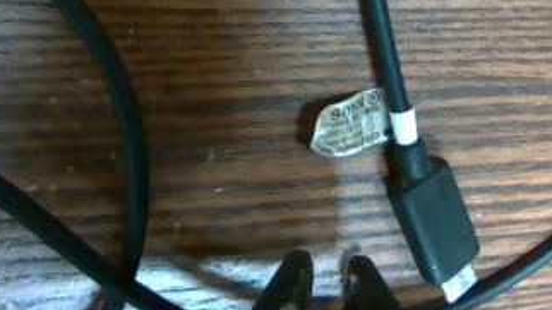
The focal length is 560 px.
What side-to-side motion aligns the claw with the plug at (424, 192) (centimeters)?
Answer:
right: 1.6cm
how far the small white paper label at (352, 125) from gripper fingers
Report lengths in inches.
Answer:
roughly 1.1in
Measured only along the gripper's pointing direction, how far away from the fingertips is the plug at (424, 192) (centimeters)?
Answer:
roughly 0.9cm
